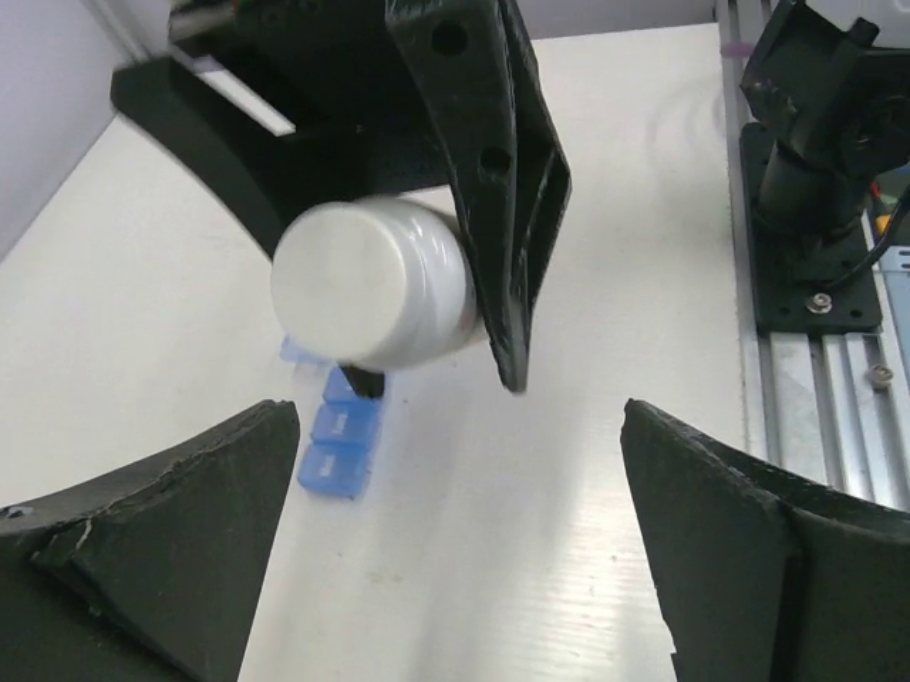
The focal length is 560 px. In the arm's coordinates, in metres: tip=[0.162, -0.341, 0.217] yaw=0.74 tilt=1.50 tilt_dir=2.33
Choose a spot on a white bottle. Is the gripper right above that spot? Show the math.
White bottle: at (371, 273)
Where the gripper would land: (529, 583)
Error right in the picture ≈ -0.013 m
Error up in the picture ≈ 0.020 m
Picture right, in the arm's axes = (cos(yaw), sin(yaw)) = (cos(0.74), sin(0.74)) = (0.738, 0.674)
Picture up, in the arm's axes = (-sin(yaw), cos(yaw)) = (-0.674, 0.738)
Move = error right × picture right + error up × picture up = -0.013 × (0.738, 0.674) + 0.020 × (-0.674, 0.738) = (-0.023, 0.006) m
New position = tip + move = (0.162, -0.341) + (-0.023, 0.006) = (0.139, -0.335) m
Distance to move = √((-0.023)² + 0.006²) = 0.024 m
Lined up (within 0.02 m)? 0.024 ≥ 0.02, so no
